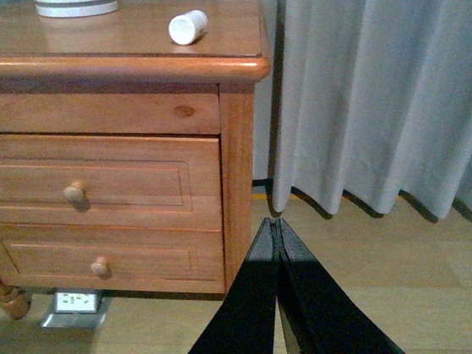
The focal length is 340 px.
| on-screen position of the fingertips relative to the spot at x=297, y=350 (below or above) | above |
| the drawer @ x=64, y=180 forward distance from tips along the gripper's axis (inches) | 11.2 |
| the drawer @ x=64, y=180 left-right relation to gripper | left |
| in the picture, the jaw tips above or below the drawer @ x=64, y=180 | below |
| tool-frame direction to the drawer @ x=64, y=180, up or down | down |
